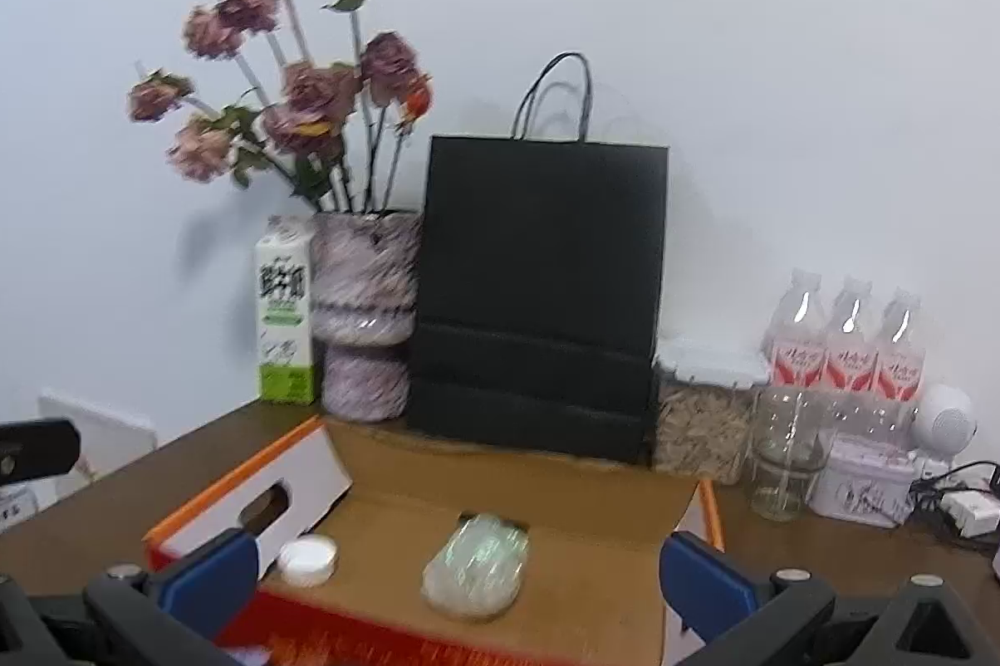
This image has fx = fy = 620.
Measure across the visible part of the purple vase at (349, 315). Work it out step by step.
Physical size ≈ 12.0 cm
Opposite edges: (312, 315), (414, 317)
Size in the image = √((414 - 312)² + (317 - 315)²) = 102 px
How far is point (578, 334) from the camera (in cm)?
60.2
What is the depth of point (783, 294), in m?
0.62
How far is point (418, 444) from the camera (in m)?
0.51
